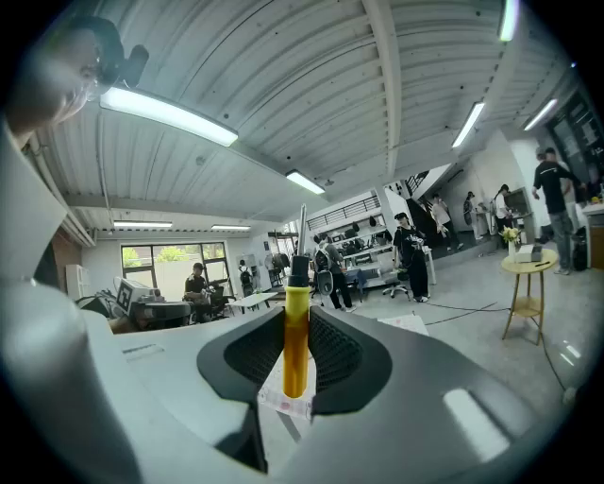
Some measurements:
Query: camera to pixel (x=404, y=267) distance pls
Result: 6.8 ft, roughly.
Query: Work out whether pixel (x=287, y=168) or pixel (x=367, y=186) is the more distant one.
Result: The more distant is pixel (x=367, y=186).
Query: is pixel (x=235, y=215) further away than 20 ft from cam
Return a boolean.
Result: False
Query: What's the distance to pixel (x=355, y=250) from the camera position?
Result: It's 11.3 ft away.
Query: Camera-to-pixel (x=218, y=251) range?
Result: Its depth is about 17.1 ft.
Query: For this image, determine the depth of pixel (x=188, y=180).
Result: Around 6.0 ft.
